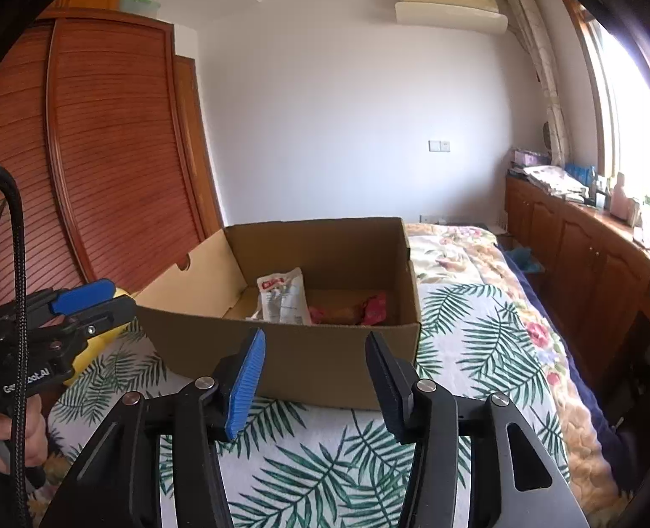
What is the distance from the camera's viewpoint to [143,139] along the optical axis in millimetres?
816

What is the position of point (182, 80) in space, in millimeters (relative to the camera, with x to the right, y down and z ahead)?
(-1150, -1522, 1496)

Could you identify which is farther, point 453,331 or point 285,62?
point 285,62

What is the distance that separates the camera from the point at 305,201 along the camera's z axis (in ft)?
6.907

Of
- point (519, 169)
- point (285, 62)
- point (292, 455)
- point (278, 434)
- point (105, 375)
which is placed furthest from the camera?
point (285, 62)

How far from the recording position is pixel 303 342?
189 millimetres

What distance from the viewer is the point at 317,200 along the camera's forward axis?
6.831 feet

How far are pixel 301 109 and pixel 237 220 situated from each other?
116.6 centimetres

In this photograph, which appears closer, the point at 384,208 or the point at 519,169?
the point at 519,169

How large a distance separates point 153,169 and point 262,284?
0.933m

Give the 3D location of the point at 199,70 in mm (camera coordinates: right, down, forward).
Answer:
(-1103, -1758, 1639)

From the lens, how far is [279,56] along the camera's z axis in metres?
1.532

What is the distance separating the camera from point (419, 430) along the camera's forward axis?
6.4cm

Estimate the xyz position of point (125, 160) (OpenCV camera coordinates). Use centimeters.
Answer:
(-78.8, -42.0, 74.3)

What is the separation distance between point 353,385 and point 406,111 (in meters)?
1.941

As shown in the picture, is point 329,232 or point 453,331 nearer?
point 453,331

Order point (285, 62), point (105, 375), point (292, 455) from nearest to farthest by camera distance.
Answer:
1. point (292, 455)
2. point (105, 375)
3. point (285, 62)

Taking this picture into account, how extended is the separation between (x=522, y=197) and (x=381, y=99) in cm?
123.9

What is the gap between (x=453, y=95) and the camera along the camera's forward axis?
1.450 metres

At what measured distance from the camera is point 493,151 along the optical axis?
5.126ft

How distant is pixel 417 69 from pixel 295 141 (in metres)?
1.130

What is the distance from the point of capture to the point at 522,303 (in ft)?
2.243

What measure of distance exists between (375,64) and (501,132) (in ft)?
3.584
